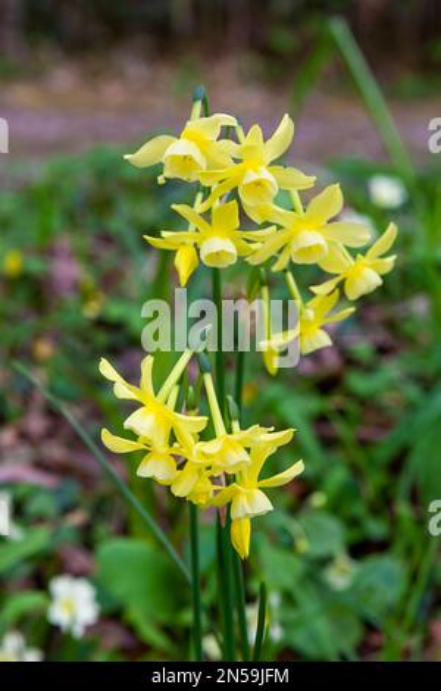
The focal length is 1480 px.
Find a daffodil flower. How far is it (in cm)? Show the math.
Position in the image: (253, 488)
Opposite edges: (232, 543), (284, 430)
Span in the image = √((284 - 232)² + (543 - 430)²) = 124 px
Physical span ≈ 5.6 cm
Distance from the camera = focal length · physical span / span in the image = 1480 · 5.6 / 124 = 66.8 cm
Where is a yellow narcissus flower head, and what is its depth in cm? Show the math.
Position in the image: (208, 238)
Opposite edges: (147, 241), (271, 228)
Span in the image = √((271 - 147)² + (241 - 228)²) = 125 px
Physical span ≈ 5.7 cm
Distance from the camera = focal length · physical span / span in the image = 1480 · 5.7 / 125 = 67.5 cm
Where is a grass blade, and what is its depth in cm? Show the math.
Position in the image: (108, 468)
Opposite edges: (16, 362), (190, 579)
Span in the image = √((190 - 16)² + (579 - 362)²) = 278 px
Physical span ≈ 14.6 cm
Distance from the camera = focal length · physical span / span in the image = 1480 · 14.6 / 278 = 77.7 cm
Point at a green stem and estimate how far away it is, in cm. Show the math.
Position in the image: (224, 531)
Opposite edges: (218, 269), (227, 657)
Span in the image = √((227 - 218)² + (657 - 269)²) = 388 px
Physical span ≈ 19.1 cm
Distance from the camera = focal length · physical span / span in the image = 1480 · 19.1 / 388 = 72.9 cm
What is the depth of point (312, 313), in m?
0.72
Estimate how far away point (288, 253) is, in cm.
69.2
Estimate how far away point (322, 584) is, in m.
1.07
